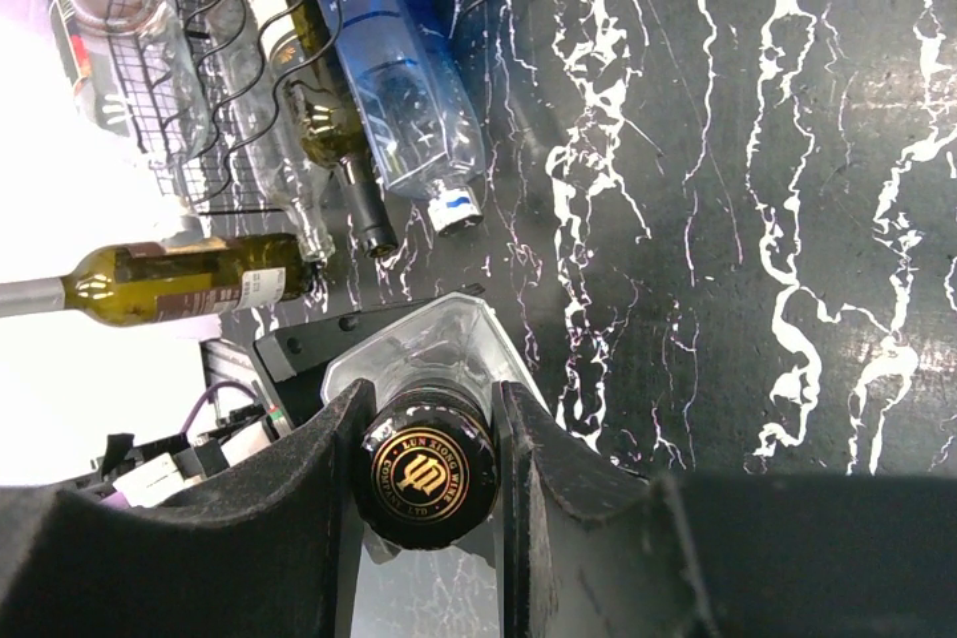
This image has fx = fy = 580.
Would a leftward move of the gripper carry it toward the bottle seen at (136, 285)? Answer in JSON.
Answer:
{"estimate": true}
right or left: where does the bottle have to go to get to the gold label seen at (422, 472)? Answer in JSON.
Answer:
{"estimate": "right"}
What vertical direction in the picture is the gold label from the bottle, up or down? Answer in JSON.
Answer:
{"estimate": "down"}
Suppose the gold label doesn't move. Would the bottle have to travel farther from the camera or closer to the camera to reach it? Answer in JSON.
Answer:
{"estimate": "closer"}
